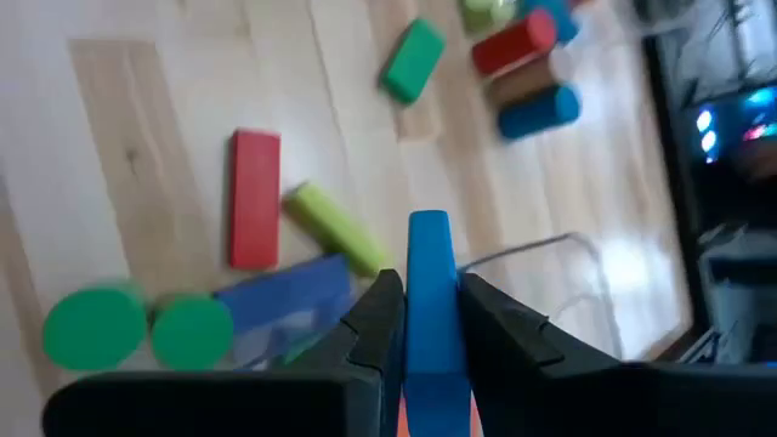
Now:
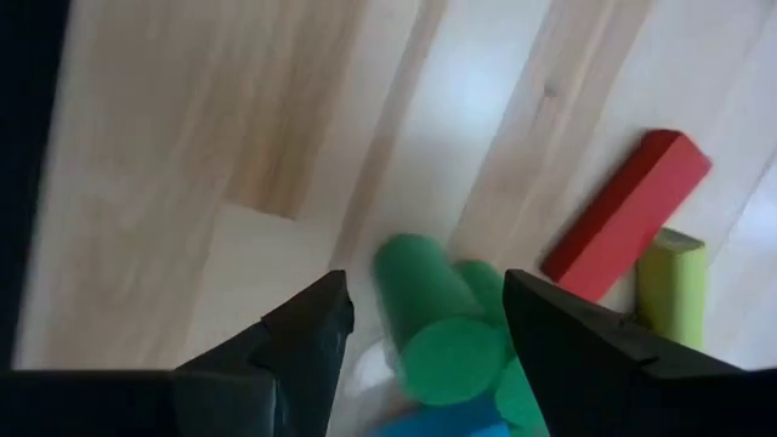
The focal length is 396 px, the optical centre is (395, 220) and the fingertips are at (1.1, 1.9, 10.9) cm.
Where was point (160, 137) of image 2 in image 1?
out of view
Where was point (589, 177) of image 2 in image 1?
[213, 185]
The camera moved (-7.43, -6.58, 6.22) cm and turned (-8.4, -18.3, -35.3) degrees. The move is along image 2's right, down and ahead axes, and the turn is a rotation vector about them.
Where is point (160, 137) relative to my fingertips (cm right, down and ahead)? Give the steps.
In image 1: out of view, so can't triangulate
Estimated depth ≈ 12.8 cm
Right of the camera = (x - centre x) × depth / focal length = (160 - 395) × 12.8 / 396 = -7.6 cm
Down from the camera = (y - centre y) × depth / focal length = (137 - 220) × 12.8 / 396 = -2.7 cm
Offset = (right, down, depth) - fingertips = (-7.6, -2.7, 12.8) - (1.1, 1.9, 10.9) = (-8.7, -4.6, 1.9) cm
If I closed now, would that point be between the fingertips? no
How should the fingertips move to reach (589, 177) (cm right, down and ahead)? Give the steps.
In image 1: (213, 185)
Lens distortion: small
Without the rotation = (213, 185) rotated by (8.4, 18.3, 35.3) degrees = (407, 74)
Parallax in x = 407 - 589 = -182 px
Pixels from centre = 407 - 395 = 12 px
Depth = (focal length × move right - pixels from centre × move ahead) / parallax = (396 × (-7.43) - 12 × 6.22) / (-182) = (-2942.28 - 74.64) / (-182) = -3016.92 / (-182) = 16.6 cm
Right of the camera = (x - centre x) × depth / focal length = (589 - 395) × 16.6 / 396 = 8.1 cm
Down from the camera = (y - centre y) × depth / focal length = (177 - 220) × 16.6 / 396 = -1.8 cm
Offset = (right, down, depth) - fingertips = (8.1, -1.8, 16.6) - (1.1, 1.9, 10.9) = (7.0, -3.7, 5.7) cm
If I closed now, would that point be between the fingertips? no
